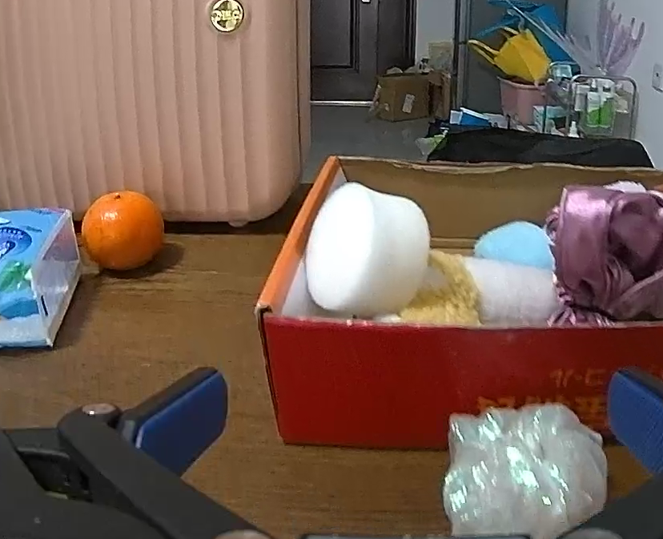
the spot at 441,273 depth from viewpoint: 29.0cm
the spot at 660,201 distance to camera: 24.2cm
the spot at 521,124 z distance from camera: 251.8cm
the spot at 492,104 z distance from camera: 280.2cm
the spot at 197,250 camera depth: 46.1cm
